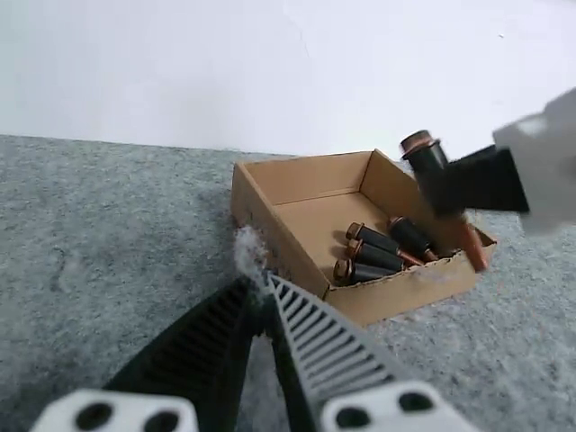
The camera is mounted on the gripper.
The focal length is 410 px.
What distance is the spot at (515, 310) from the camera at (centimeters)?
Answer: Approximately 31.1cm
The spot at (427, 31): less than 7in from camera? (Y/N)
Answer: N
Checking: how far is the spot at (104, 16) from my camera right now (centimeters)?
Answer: Approximately 37.2cm
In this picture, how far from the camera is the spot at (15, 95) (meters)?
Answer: Approximately 0.399m
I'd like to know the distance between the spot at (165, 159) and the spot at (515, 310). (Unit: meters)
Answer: Approximately 0.347m
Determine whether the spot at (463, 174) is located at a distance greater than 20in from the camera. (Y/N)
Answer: N
